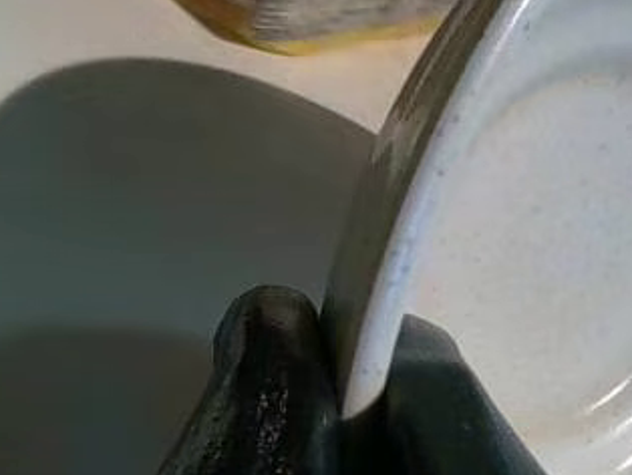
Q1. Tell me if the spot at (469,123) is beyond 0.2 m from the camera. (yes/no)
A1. No

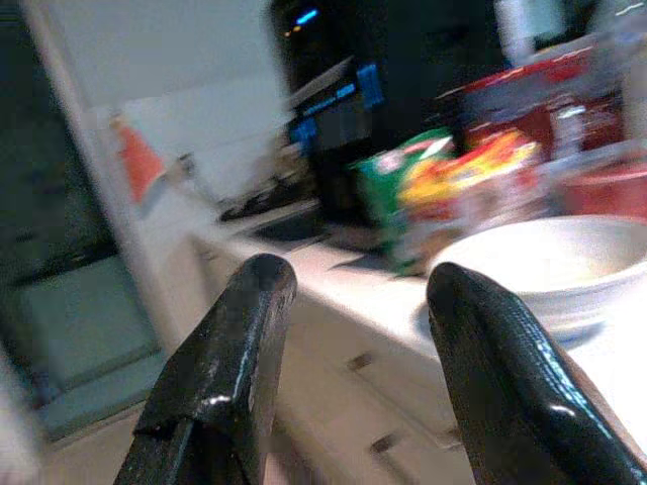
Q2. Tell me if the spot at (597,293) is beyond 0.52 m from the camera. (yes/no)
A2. No

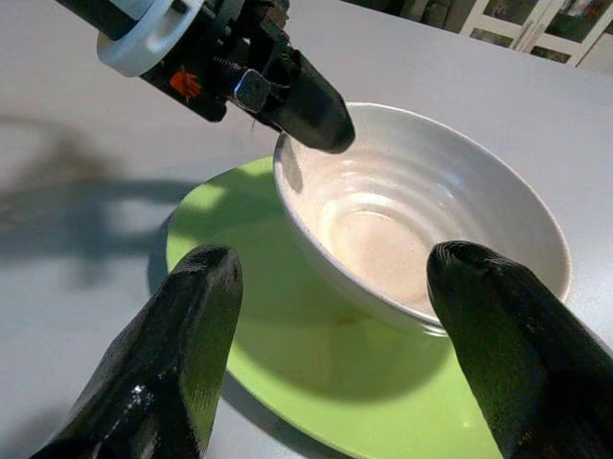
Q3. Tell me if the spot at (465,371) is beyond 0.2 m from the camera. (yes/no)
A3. No

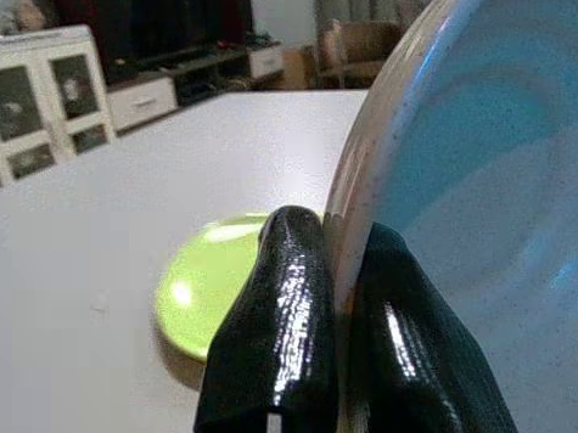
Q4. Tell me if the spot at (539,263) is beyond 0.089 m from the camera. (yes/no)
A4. Yes

